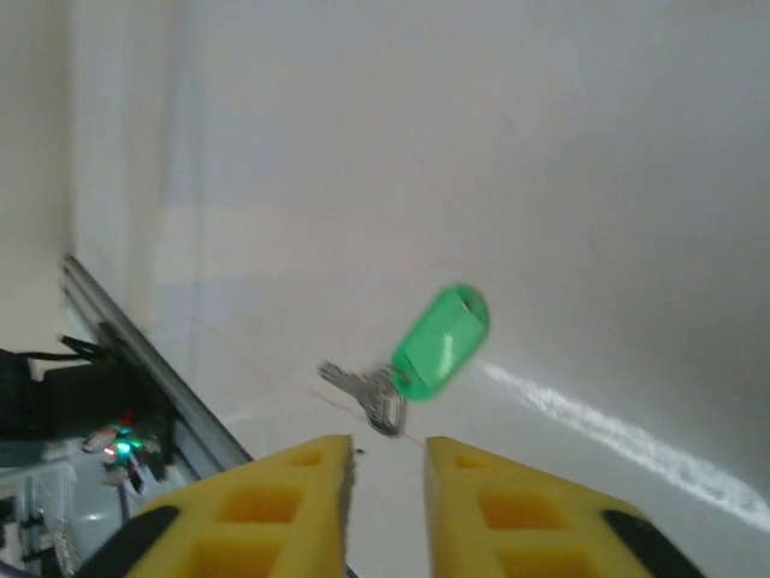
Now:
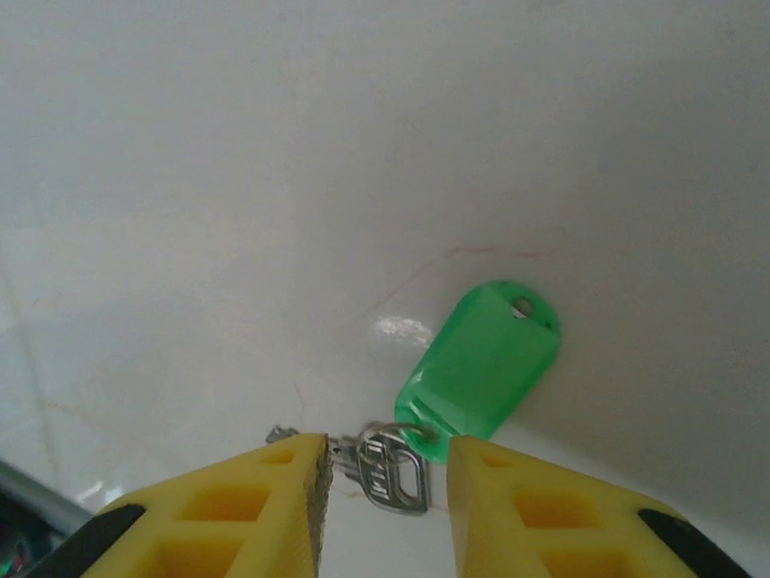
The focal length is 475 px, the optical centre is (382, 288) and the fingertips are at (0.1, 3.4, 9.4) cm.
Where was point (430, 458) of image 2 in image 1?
[406, 398]
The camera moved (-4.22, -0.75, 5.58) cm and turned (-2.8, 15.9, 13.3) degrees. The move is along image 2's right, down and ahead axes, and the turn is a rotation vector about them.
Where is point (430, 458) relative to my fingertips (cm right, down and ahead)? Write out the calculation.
Match in image 1: (406, 398)
Lens distortion: small
Corrected for the turn = (406, 398) rotated by (2.8, -15.9, -13.3) degrees = (296, 382)
Shift in x = 296 − 430 = -134 px
Pixels from centre = 296 − 382 = -86 px
Depth = (focal length × move right − pixels from centre × move ahead) ÷ shift = (475 × (-4.22) − (-86) × 5.58) ÷ (-134) = (-2004.5 − (-479.88)) ÷ (-134) = -1524.62 ÷ (-134) = 11.4 cm
Right of the camera = (x − centre x) × depth ÷ focal length = (430 − 382) × 11.4 ÷ 475 = 1.2 cm
Down from the camera = (y − centre y) × depth ÷ focal length = (458 − 288) × 11.4 ÷ 475 = 4.1 cm
Offset = (right, down, depth) − fingertips = (1.2, 4.1, 11.4) − (0.1, 3.4, 9.4) = (1.1, 0.7, 2.0) cm
Would the fingertips close on that exact spot? maybe
